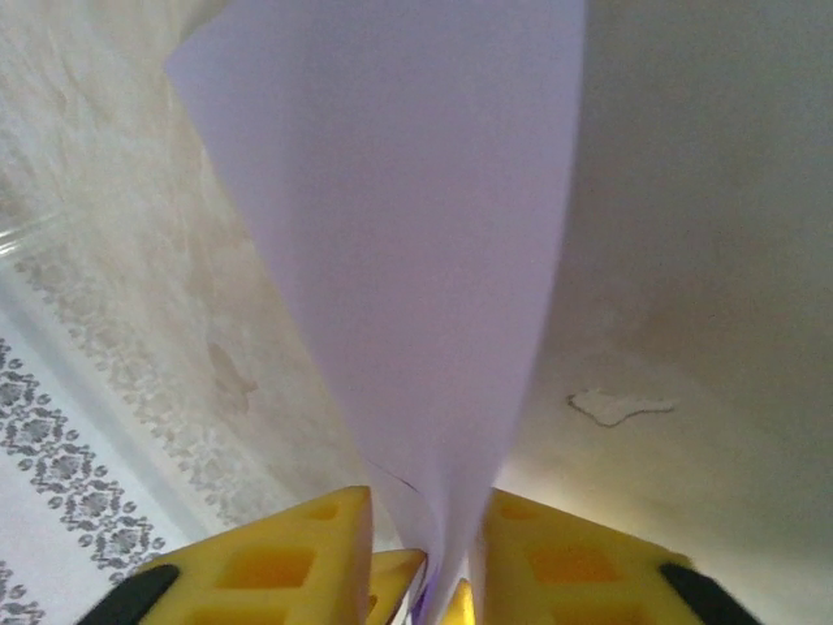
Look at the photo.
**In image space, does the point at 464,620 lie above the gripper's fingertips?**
No.

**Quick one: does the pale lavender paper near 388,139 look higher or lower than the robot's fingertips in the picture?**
Higher.

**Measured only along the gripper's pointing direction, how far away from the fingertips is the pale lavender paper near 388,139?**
0.5 inches.

